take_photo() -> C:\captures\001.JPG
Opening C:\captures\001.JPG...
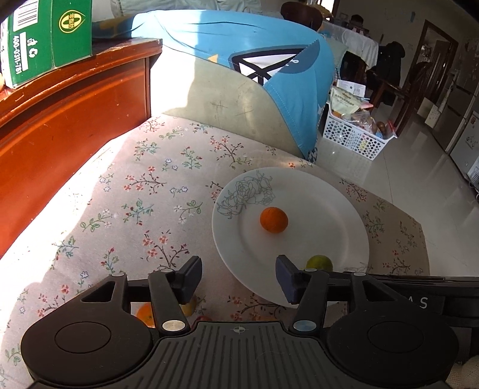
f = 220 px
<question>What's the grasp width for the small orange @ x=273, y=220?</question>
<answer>Close to 0.034 m.</answer>
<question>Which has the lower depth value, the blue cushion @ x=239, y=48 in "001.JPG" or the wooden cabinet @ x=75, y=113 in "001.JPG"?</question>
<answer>The wooden cabinet is closer.</answer>
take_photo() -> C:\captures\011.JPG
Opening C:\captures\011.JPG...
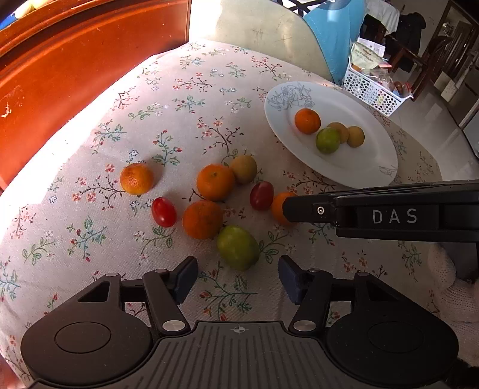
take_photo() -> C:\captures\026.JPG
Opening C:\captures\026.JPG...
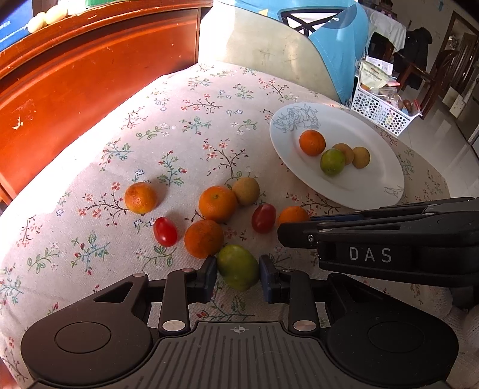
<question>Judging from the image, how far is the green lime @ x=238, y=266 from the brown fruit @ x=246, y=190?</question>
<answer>I get 0.080 m.</answer>
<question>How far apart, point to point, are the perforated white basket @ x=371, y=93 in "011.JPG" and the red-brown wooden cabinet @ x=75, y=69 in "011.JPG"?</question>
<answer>About 1.324 m, straight-line.</answer>
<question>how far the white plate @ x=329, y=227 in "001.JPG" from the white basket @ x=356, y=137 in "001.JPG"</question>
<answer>~1.036 m</answer>
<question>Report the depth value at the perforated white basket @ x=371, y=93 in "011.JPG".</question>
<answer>Roughly 0.982 m.</answer>
